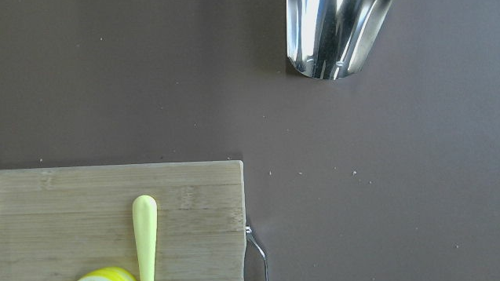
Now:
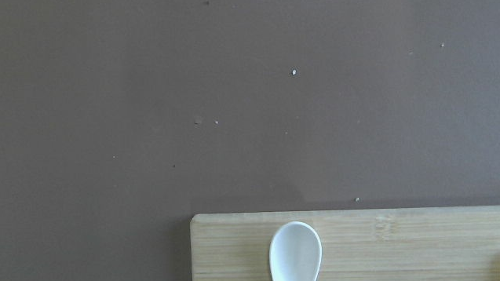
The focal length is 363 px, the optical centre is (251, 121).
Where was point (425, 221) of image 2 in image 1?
[77, 175]
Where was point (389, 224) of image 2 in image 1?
[50, 177]
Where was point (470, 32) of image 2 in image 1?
[121, 28]
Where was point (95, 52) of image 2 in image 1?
out of view
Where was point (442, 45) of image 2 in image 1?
[100, 38]
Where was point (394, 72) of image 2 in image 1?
[64, 60]
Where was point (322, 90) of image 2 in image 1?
[12, 75]
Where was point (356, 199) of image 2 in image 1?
[40, 160]
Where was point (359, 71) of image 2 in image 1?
[38, 59]
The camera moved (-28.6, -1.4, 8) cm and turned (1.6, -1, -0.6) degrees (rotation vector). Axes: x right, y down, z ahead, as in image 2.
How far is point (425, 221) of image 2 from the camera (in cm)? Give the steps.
In image 1: (77, 175)
Lens distortion: small
With the camera's turn undone = (77, 175) rotated by (-1.6, 1, 0.6) degrees = (83, 183)
Disparity in x = 83 - 425 = -342 px
Pixels from centre = 83 - 251 = -168 px
Depth = (focal length * move right - pixels from centre * move ahead) / disparity = (363 * (-28.6) - (-168) * 8) / (-342) = (-10381.8 - (-1344)) / (-342) = -9037.8 / (-342) = 26.4 cm
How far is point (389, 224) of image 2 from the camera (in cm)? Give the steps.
In image 1: (50, 177)
Lens distortion: small
With the camera's turn undone = (50, 177) rotated by (-1.6, 1, 0.6) degrees = (57, 185)
Disparity in x = 57 - 389 = -332 px
Pixels from centre = 57 - 251 = -194 px
Depth = (focal length * move right - pixels from centre * move ahead) / disparity = (363 * (-28.6) - (-194) * 8) / (-332) = (-10381.8 - (-1552)) / (-332) = -8829.8 / (-332) = 26.6 cm
